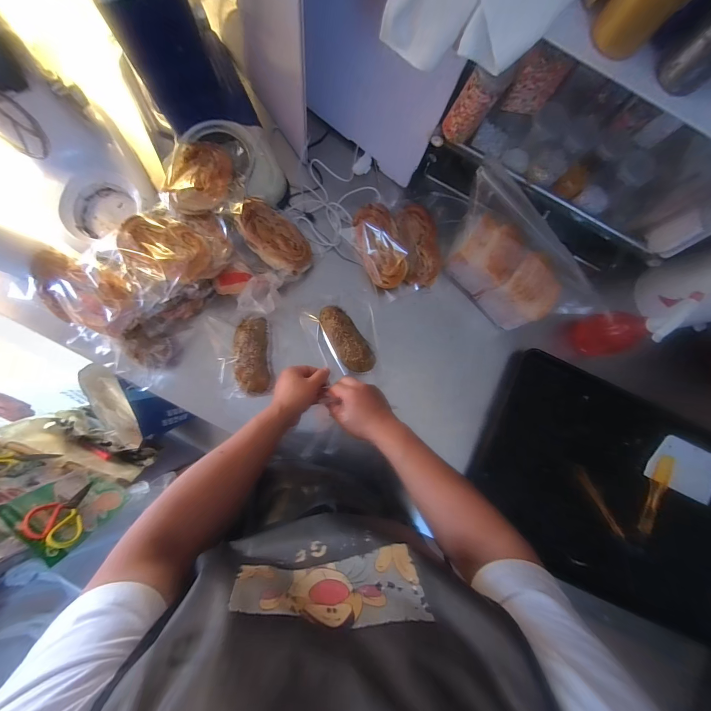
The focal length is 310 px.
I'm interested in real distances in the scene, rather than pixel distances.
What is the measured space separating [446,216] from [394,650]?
0.73m

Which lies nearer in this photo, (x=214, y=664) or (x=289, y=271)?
(x=214, y=664)

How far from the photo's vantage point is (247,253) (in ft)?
1.98

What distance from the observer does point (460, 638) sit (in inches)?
9.37

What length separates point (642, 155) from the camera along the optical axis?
1.717 feet

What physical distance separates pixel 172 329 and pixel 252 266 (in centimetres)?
19.4

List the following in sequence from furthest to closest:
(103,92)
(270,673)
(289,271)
(103,92) → (289,271) → (270,673)

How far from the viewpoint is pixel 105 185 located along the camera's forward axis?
0.61 metres

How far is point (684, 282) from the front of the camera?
65.4 cm

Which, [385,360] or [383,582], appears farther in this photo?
[385,360]

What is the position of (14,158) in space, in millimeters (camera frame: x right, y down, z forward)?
(-801, -463, 738)

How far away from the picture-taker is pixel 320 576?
0.976 feet

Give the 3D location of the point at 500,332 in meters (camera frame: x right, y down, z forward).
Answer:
(0.318, -0.051, 0.690)

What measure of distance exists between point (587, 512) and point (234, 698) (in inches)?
29.00

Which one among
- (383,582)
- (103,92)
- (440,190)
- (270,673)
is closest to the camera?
(270,673)

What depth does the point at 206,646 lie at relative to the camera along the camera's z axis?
0.662 feet

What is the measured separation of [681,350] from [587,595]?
21.85 inches

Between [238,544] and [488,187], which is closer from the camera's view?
[238,544]

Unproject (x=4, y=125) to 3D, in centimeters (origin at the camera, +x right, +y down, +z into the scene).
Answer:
(-49.7, -32.6, 44.5)

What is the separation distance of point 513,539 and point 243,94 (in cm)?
93.0

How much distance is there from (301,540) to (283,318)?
0.43 metres

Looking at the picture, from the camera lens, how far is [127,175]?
60.0 cm

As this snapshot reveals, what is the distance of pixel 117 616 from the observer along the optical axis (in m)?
0.24
